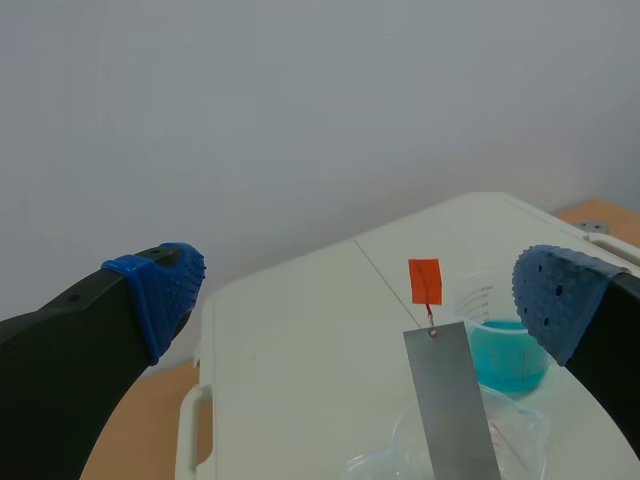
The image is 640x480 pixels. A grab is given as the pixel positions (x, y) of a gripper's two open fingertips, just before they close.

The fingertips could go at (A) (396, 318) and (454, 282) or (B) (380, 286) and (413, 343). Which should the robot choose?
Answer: A

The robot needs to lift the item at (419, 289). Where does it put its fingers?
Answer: [[404, 297], [454, 307]]

